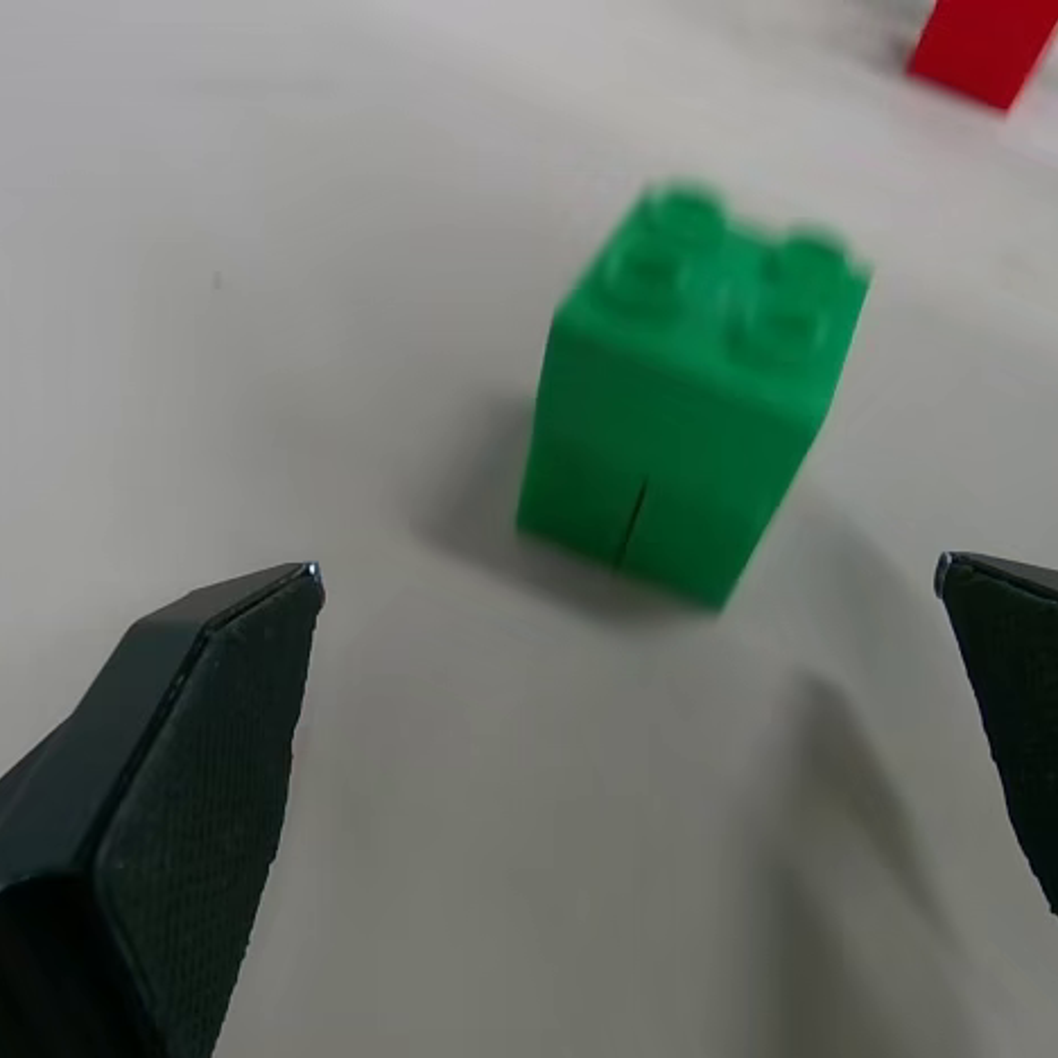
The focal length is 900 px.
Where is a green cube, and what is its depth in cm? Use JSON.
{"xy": [697, 349], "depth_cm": 9.5}
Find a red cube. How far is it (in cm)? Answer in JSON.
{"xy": [977, 46], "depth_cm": 23.8}
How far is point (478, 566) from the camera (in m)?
0.116
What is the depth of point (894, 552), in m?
0.125
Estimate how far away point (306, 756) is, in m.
0.093
